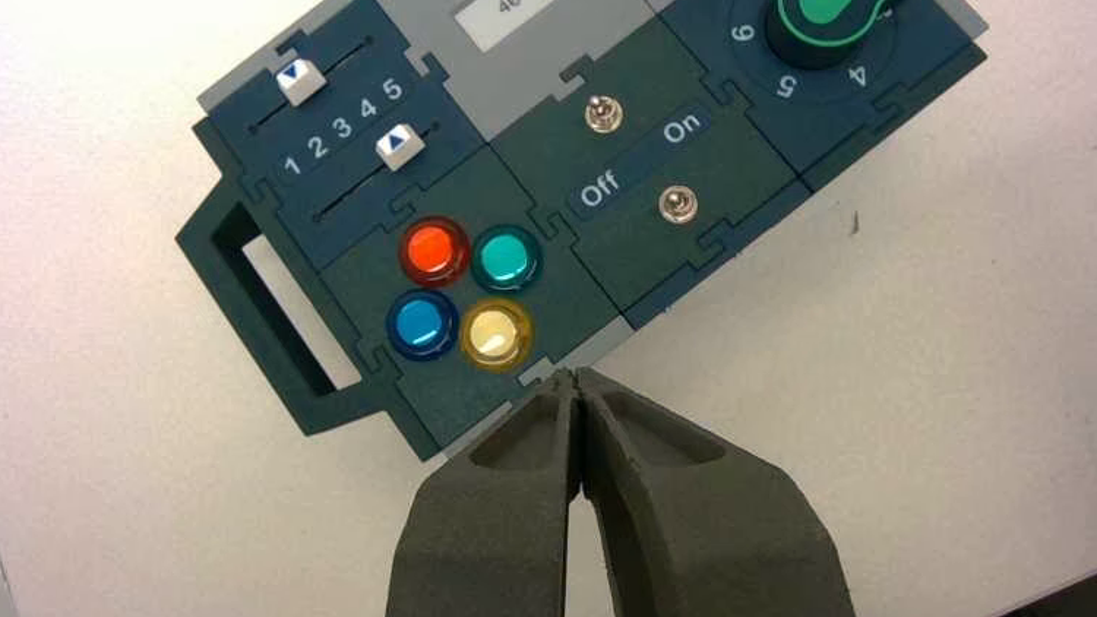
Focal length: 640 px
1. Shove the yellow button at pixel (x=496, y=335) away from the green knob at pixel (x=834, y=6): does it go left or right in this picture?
left
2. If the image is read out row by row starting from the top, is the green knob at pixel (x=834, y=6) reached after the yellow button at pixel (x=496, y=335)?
no
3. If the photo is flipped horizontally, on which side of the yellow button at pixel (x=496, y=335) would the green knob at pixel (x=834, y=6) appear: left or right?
left
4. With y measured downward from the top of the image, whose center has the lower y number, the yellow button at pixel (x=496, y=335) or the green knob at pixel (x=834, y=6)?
the green knob
